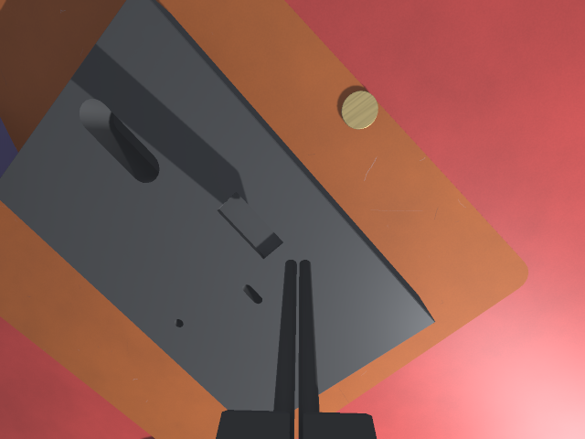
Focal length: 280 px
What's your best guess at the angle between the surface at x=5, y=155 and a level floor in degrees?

90

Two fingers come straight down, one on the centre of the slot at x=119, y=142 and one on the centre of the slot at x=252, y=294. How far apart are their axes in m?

0.103

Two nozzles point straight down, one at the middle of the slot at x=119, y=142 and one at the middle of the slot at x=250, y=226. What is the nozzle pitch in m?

0.077

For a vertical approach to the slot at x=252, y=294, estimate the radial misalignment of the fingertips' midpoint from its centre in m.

0.036

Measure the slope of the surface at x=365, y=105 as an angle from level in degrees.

0

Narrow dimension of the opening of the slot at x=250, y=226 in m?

0.015

